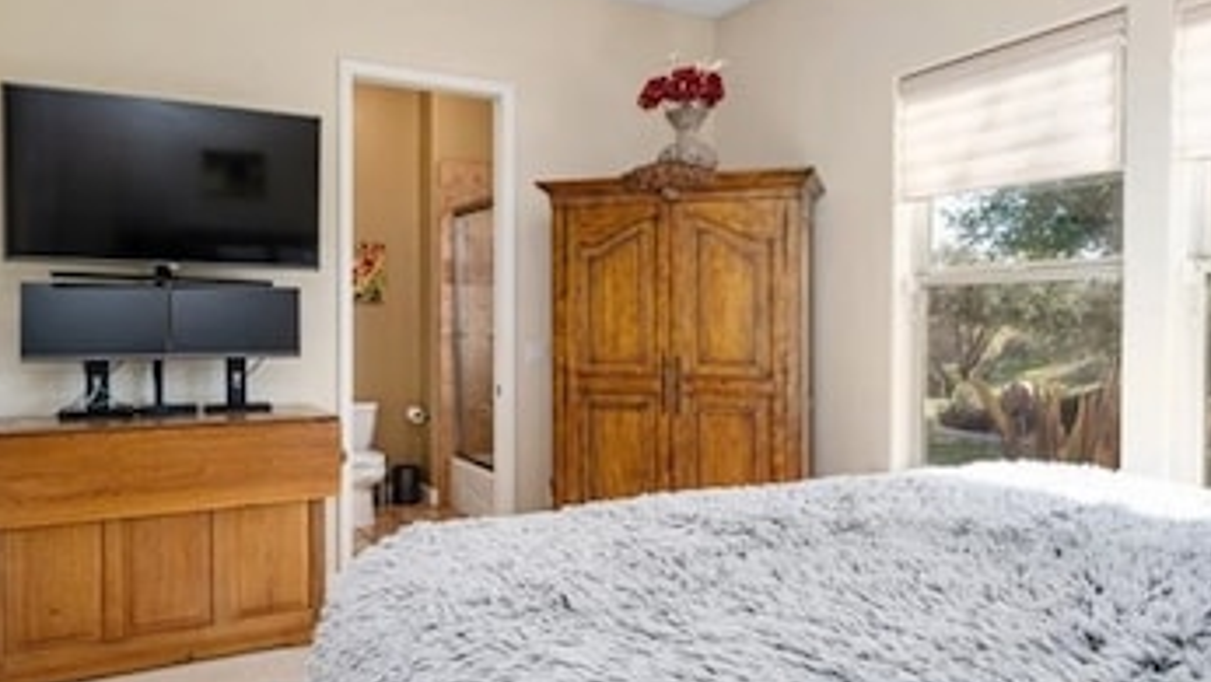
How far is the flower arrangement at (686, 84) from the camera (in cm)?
378.8
